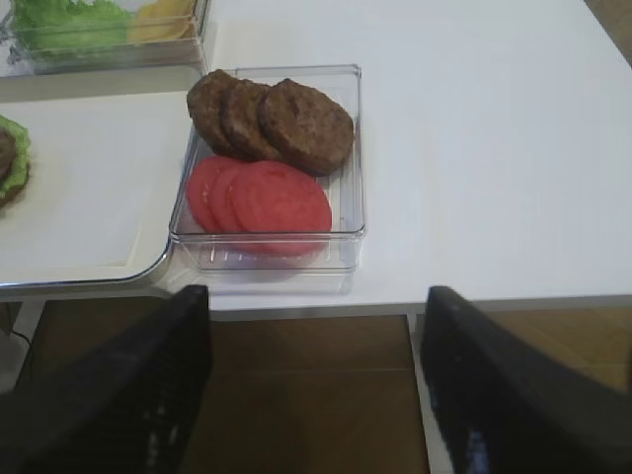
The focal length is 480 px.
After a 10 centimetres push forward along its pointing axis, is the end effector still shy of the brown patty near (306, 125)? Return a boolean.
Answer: True
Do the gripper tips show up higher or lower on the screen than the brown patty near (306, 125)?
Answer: Lower
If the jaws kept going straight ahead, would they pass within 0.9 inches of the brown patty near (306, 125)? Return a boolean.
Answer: True
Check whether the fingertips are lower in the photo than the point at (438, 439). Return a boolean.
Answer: False
